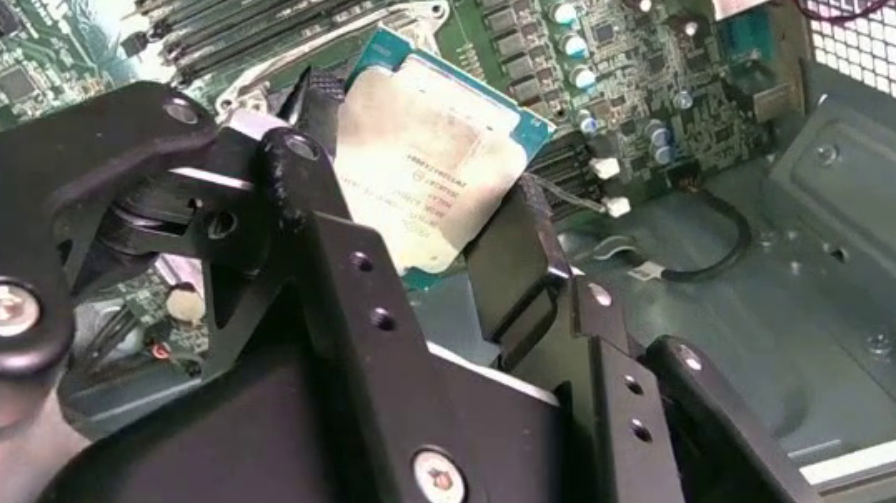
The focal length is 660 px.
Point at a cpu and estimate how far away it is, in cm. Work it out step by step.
Pixel: (425, 167)
Endpoints: (337, 114), (496, 209)
Span in pixels = √((496 − 337)² + (209 − 114)²) = 185 px
Actual span ≈ 4.3 cm
Distance from the camera = focal length × actual span / span in pixels = 660 × 4.3 / 185 = 15.3 cm
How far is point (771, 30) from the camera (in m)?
0.253
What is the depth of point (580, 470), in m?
0.083
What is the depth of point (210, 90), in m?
0.274
